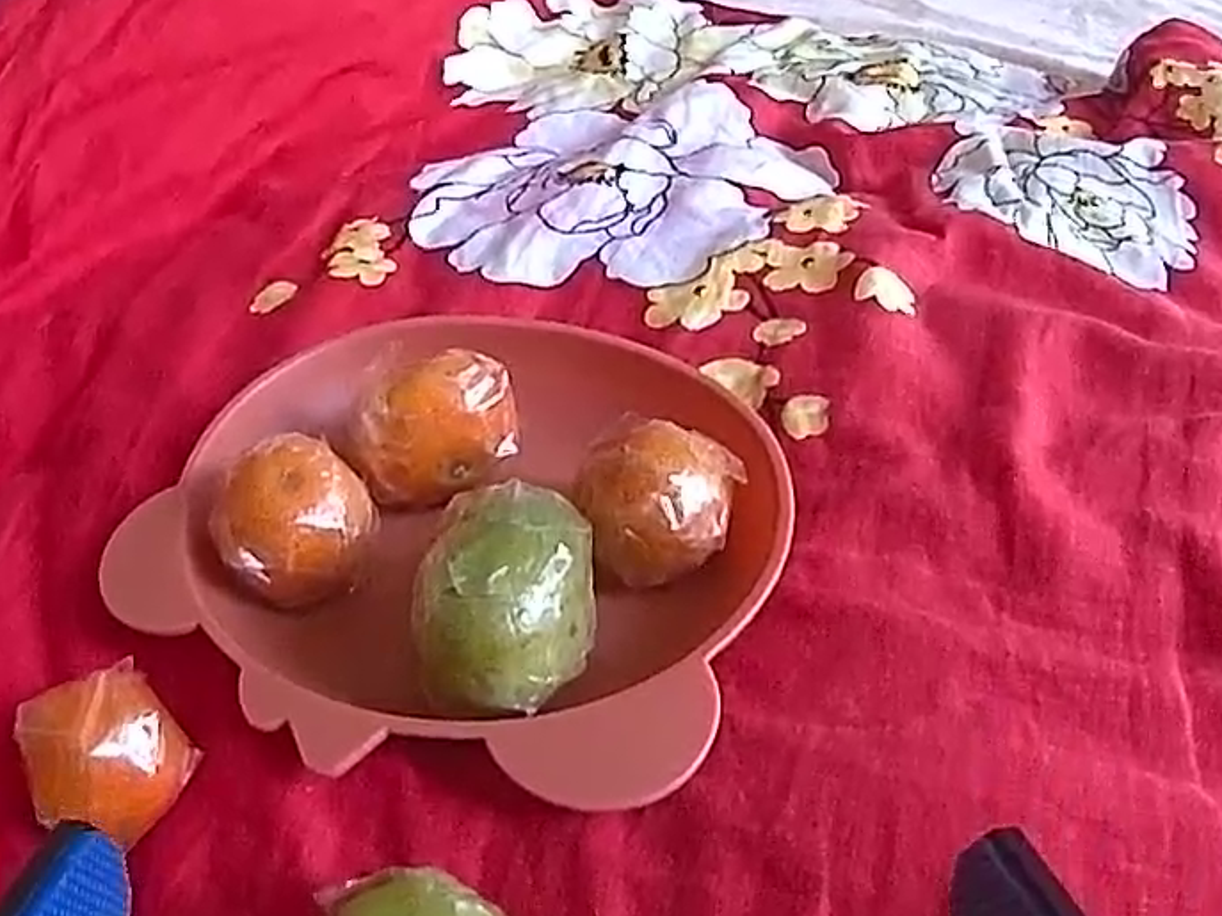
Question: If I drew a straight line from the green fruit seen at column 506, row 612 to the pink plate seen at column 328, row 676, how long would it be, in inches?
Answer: Approx. 2.2 in.

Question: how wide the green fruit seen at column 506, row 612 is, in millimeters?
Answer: Approx. 38 mm.

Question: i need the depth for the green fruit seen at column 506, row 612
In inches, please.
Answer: Approx. 8.6 in.

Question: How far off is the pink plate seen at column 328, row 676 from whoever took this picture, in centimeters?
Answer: Approx. 24.9 cm.

